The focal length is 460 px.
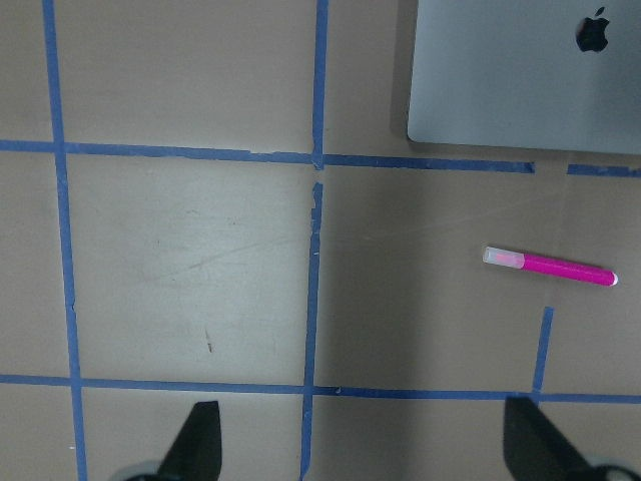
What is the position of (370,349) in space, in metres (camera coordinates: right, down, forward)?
(0.048, 0.110, 0.479)

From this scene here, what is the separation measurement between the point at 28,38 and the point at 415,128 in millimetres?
353

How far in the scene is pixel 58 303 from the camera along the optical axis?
18.22 inches

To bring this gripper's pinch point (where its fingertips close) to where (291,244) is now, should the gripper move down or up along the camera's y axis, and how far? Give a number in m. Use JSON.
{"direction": "up", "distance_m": 0.056}

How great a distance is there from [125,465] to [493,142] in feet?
1.66

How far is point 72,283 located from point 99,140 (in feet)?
0.47

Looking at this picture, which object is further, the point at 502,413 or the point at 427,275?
the point at 502,413

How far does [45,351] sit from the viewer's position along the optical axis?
47.4cm

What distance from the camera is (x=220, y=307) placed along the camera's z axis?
0.47 meters

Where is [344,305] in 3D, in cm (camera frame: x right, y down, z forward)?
(2.1, 6.3, 46.8)

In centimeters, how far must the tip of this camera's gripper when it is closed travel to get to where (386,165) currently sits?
30.9

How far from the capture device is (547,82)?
0.41 m

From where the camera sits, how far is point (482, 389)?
0.49 meters

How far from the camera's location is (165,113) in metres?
0.42

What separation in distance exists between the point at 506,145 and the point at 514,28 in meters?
0.10

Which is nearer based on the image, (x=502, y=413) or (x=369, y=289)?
(x=369, y=289)

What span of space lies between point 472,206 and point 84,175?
36.9 centimetres

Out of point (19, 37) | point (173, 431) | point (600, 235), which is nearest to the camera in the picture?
point (19, 37)

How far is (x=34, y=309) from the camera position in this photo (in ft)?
1.52

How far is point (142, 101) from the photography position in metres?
0.42

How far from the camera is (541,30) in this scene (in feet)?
1.33

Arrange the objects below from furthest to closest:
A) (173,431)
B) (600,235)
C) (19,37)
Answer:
(173,431), (600,235), (19,37)

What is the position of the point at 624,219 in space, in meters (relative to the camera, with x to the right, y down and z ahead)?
(0.294, -0.022, 0.453)

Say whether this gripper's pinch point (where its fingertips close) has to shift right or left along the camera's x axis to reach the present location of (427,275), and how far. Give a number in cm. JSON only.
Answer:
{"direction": "right", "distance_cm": 9.1}

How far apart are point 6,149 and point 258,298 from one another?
27.2 centimetres

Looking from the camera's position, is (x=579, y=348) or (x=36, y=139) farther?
(x=579, y=348)

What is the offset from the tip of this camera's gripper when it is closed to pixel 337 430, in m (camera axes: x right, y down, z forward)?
(0.002, 0.144, 0.338)
